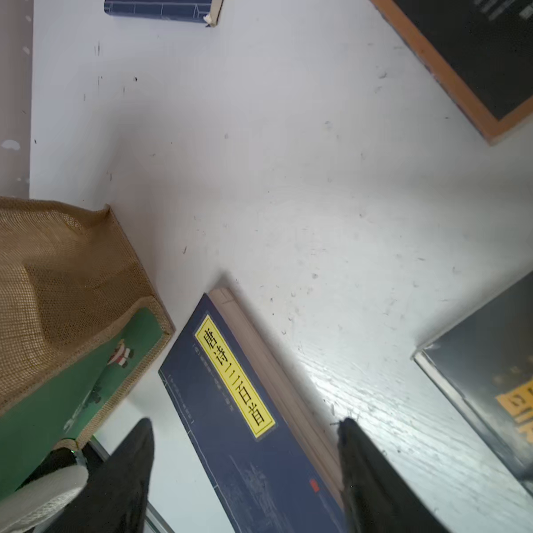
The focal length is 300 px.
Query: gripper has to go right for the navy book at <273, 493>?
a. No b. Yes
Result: b. Yes
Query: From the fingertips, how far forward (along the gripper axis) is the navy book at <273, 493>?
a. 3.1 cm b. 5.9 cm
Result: b. 5.9 cm
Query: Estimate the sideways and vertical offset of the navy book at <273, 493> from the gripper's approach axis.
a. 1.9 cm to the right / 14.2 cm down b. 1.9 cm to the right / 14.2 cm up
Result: a. 1.9 cm to the right / 14.2 cm down
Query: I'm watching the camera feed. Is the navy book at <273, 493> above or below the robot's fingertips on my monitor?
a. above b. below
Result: b. below
